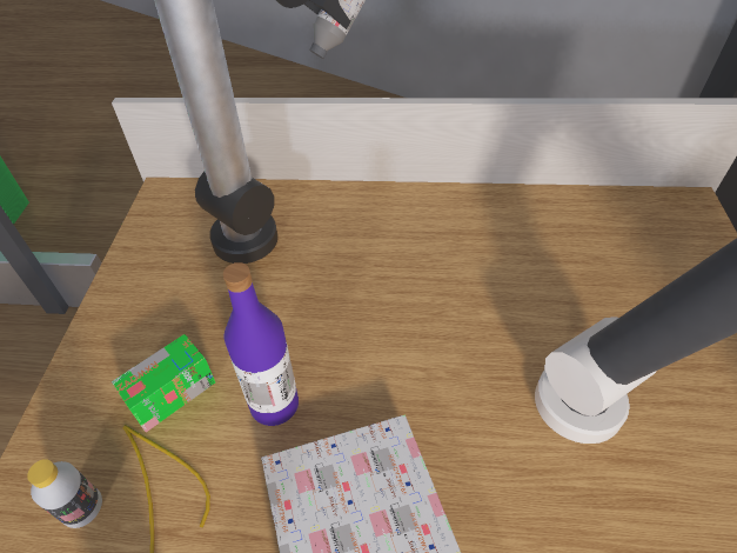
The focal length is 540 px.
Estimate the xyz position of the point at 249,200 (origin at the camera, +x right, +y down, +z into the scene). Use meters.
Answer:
(-0.207, -0.132, 0.931)

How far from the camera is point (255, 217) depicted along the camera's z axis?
0.964 metres

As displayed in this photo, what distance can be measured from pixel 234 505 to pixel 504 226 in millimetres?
695

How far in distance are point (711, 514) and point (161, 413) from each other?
2.472 feet

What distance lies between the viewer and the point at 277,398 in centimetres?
75.3

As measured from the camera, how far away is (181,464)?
2.505 feet

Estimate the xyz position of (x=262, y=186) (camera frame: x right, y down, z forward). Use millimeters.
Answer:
(-186, -157, 939)

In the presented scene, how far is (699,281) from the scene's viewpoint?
527 millimetres

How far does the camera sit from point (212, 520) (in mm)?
717

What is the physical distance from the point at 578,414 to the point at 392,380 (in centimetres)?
26.8

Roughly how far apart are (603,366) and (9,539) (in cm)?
79.7

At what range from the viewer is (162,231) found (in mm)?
1081

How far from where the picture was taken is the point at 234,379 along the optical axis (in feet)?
2.810

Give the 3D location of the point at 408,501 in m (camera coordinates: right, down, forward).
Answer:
(0.048, 0.277, 0.682)

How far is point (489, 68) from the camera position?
2.662 meters

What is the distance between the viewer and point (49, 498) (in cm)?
64.3
